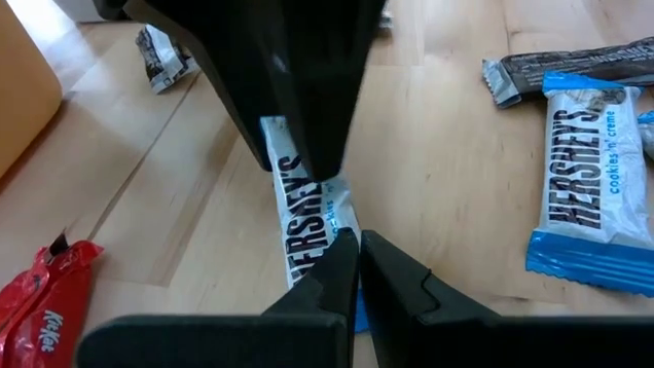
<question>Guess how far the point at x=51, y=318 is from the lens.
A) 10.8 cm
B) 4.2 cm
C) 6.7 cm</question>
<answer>A)</answer>
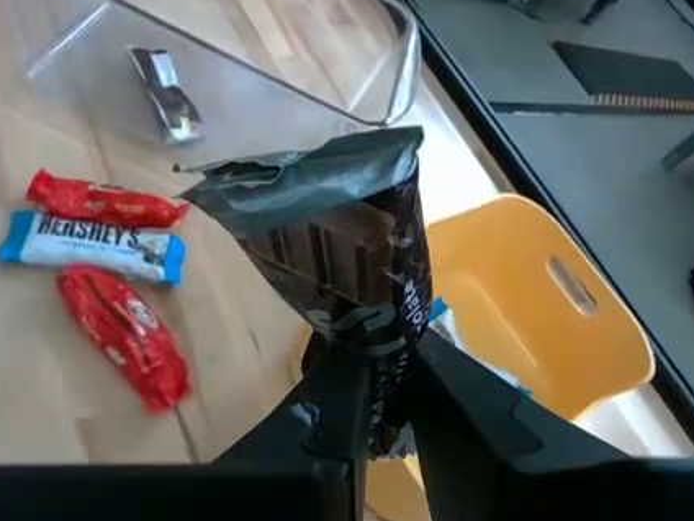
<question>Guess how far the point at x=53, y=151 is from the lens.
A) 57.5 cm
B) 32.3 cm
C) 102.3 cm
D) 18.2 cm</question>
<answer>B)</answer>
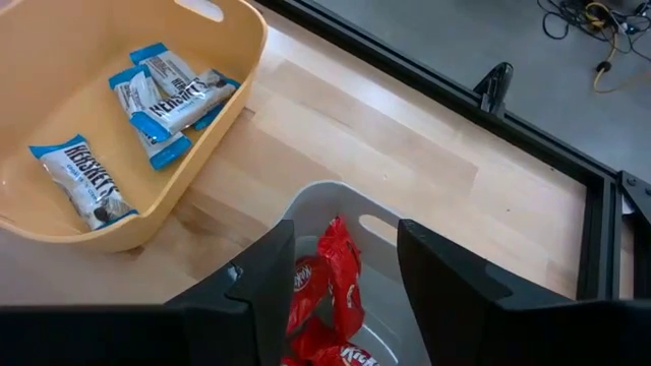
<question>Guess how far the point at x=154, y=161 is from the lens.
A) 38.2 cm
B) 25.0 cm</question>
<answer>B)</answer>
